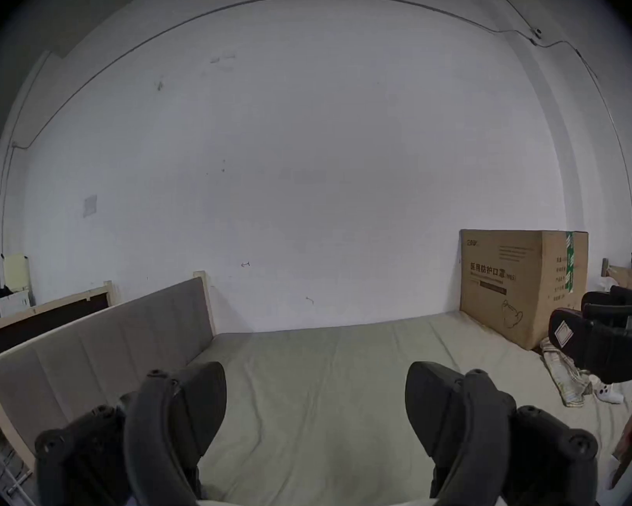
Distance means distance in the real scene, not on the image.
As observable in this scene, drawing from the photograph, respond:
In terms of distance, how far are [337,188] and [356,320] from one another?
720 mm

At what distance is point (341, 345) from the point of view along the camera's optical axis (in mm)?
937

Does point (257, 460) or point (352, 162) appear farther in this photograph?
point (352, 162)

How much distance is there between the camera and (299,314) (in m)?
1.17

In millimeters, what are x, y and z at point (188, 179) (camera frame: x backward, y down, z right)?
(-1127, -447, -746)

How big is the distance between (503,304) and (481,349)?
267mm

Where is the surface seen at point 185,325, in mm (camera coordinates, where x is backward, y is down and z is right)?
(-866, 325, -604)

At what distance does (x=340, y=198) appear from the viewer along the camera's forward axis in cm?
113.5

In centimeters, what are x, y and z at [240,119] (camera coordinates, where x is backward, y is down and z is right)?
(-110.7, -78.8, -43.7)

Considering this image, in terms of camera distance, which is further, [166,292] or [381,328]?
[381,328]

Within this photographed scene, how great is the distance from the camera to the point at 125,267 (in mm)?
1157

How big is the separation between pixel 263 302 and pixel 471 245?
1.21 m

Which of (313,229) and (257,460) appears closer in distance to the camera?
(257,460)

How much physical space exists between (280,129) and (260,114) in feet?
0.56

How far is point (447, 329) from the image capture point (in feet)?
3.05

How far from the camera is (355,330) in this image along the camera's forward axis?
1.09 meters

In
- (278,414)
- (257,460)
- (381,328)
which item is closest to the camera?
(257,460)

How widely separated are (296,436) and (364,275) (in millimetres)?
864

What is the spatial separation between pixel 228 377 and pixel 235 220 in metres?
0.79

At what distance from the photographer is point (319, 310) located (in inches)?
45.99

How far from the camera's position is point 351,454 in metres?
0.36

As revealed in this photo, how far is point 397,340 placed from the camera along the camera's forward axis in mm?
919

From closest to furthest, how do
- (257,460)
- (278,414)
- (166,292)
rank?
1. (257,460)
2. (278,414)
3. (166,292)
